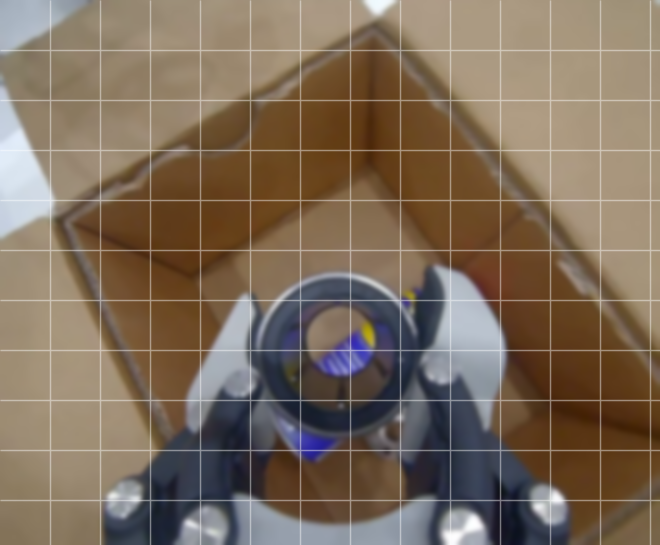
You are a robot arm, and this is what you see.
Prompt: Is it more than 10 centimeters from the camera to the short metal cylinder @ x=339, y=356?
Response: Yes

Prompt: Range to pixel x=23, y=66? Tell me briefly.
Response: 22.0 centimeters.

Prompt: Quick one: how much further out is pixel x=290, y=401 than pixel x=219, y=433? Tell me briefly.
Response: 2.3 centimeters.

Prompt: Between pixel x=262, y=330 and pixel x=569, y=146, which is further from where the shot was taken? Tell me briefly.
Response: Pixel x=569, y=146 lies farther out.

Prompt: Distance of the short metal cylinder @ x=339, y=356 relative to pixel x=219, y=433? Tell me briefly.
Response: They're about 20.0 centimeters apart.

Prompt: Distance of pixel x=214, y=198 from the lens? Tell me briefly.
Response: Roughly 26.1 centimeters from the viewpoint.

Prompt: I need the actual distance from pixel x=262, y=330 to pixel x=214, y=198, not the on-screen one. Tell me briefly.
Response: About 19.0 centimeters apart.

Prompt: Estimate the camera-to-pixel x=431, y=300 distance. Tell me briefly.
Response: Its depth is about 10.5 centimeters.

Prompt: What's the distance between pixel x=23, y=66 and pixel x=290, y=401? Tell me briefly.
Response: Somewhere around 28.0 centimeters.

